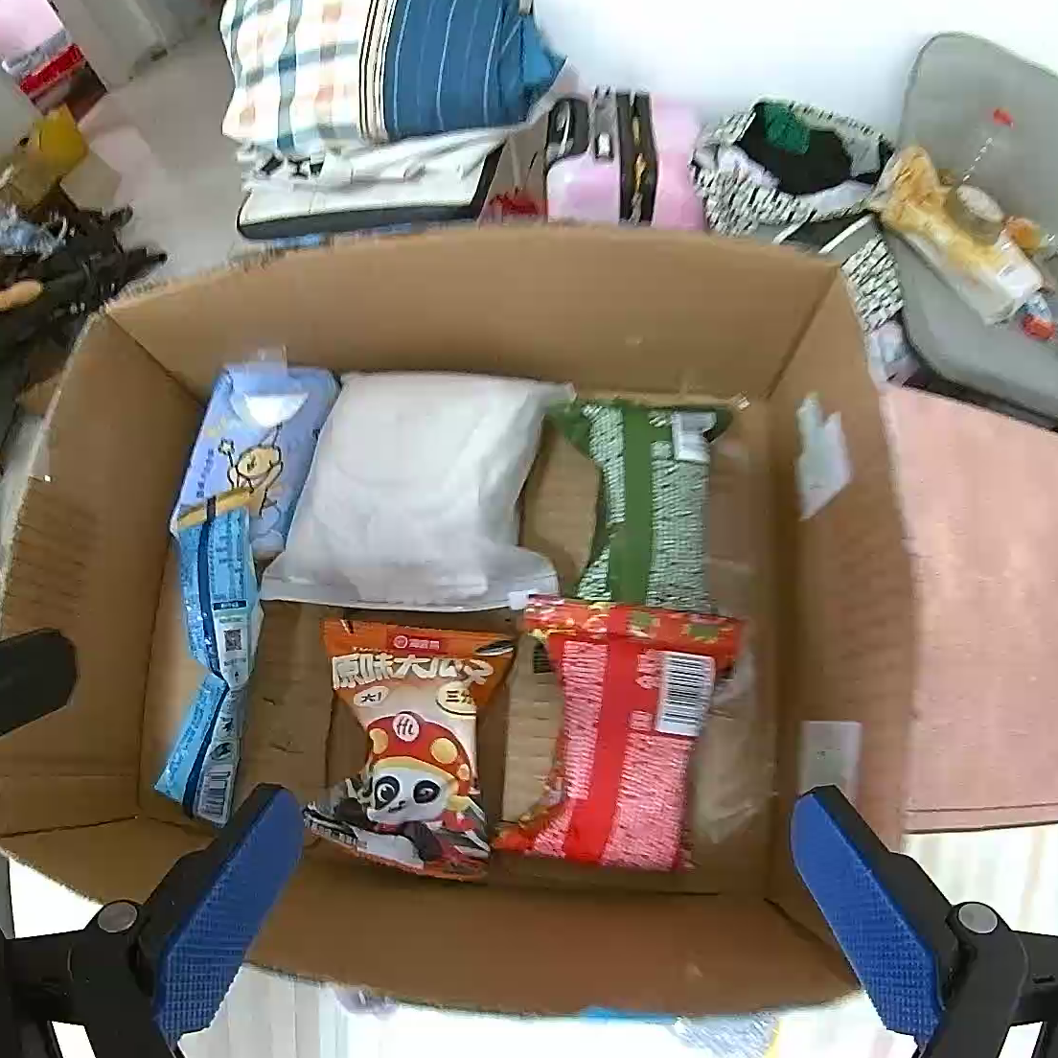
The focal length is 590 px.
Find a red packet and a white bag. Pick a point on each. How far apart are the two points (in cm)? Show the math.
Red packet: pixel (636, 672), depth: about 20.0 cm
White bag: pixel (424, 460), depth: about 21.2 cm
Offset in the image plane: about 10.9 cm
Depth offset = 21.2 - 20.0 = 1.2 cm
Distance = sqrt(offset in the image plane^2 + depth offset^2) = sqrt(10.9^2 + 1.2^2) = 11.0 cm
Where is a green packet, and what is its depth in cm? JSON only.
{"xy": [647, 451], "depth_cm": 20.6}
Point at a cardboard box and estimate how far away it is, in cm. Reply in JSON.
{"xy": [690, 317], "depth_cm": 21.1}
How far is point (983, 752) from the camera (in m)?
0.231
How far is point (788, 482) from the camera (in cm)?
23.7
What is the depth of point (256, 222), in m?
0.683
